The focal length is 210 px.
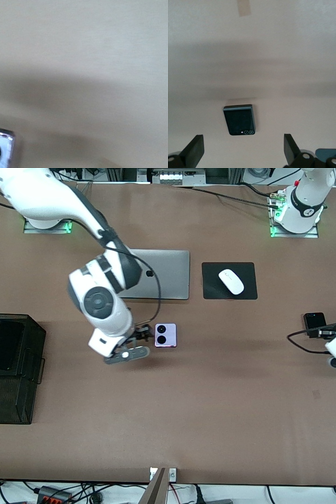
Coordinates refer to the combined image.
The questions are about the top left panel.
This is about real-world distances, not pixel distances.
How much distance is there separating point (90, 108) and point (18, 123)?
0.281ft

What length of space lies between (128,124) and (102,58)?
3.13 inches

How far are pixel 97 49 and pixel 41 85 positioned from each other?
7.2 centimetres

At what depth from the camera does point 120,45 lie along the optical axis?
9.22 inches

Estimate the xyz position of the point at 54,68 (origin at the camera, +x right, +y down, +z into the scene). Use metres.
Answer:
(-0.033, -0.017, 0.236)

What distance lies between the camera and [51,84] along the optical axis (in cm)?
23.8

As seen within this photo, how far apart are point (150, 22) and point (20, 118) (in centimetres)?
17.7

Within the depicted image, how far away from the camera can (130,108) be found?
0.786 ft

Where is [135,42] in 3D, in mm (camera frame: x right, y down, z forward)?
(54, -43, 234)

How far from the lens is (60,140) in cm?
24.3

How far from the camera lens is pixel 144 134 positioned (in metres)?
0.242

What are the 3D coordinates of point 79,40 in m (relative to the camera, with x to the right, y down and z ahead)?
(-0.006, -0.046, 0.234)

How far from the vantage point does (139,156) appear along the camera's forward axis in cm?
24.4

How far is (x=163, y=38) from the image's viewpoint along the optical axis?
0.233m

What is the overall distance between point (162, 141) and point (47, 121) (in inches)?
5.18

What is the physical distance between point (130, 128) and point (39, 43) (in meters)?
0.138

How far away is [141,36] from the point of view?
0.233 metres

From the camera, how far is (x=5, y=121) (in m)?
0.242
